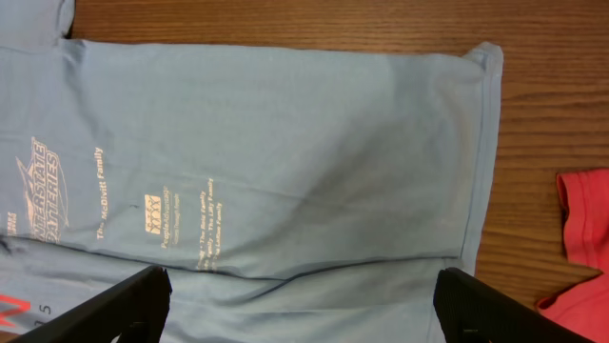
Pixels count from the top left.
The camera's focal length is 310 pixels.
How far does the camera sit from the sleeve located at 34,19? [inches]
The camera is 12 inches from the sleeve located at 34,19.
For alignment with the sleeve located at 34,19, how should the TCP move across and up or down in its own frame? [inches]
In gripper coordinates, pointing the fingers straight at the sleeve located at 34,19 calls for a shift of 11 inches to the left and 3 inches up.
